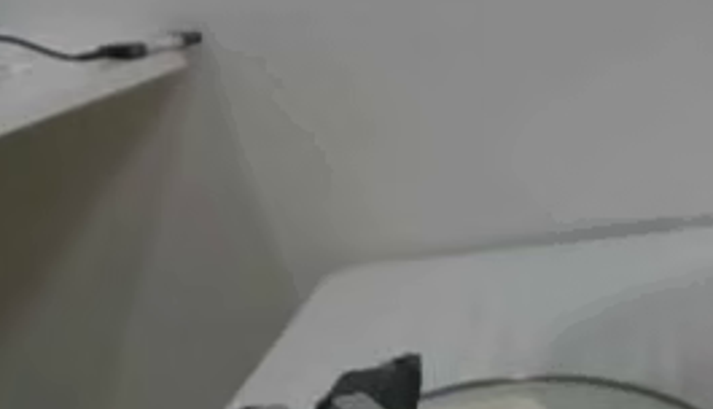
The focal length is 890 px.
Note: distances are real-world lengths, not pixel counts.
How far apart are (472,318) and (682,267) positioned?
0.542 ft

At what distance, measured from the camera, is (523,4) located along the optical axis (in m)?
0.708

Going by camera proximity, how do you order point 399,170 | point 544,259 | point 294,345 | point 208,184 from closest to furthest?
1. point 294,345
2. point 544,259
3. point 399,170
4. point 208,184

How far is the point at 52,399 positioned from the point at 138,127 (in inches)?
11.97

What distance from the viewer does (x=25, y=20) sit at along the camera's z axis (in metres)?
0.836

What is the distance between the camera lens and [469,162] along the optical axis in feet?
2.510

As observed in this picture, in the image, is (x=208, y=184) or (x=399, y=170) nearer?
(x=399, y=170)

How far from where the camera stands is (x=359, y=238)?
81.6cm

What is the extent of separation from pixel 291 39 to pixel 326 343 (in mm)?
263

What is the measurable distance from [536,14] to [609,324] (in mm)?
266

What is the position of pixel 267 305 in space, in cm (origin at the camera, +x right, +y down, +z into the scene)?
(-7.7, 9.3, 86.3)

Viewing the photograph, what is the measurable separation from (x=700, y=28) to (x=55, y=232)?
61.2cm

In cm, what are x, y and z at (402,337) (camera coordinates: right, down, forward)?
(3.5, 9.5, 64.9)

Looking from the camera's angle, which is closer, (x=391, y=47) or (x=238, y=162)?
(x=391, y=47)

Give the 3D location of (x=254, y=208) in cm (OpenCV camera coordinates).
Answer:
(-8.7, 0.3, 83.5)

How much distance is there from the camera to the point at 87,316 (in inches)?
36.13

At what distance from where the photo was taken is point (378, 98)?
76.9cm

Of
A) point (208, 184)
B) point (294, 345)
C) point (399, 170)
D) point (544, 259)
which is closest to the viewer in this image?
point (294, 345)

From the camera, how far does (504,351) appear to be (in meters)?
0.592

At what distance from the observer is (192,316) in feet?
2.910

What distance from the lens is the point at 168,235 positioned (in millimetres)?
866

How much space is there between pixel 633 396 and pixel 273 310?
17.29 inches

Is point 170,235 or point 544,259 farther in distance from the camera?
point 170,235
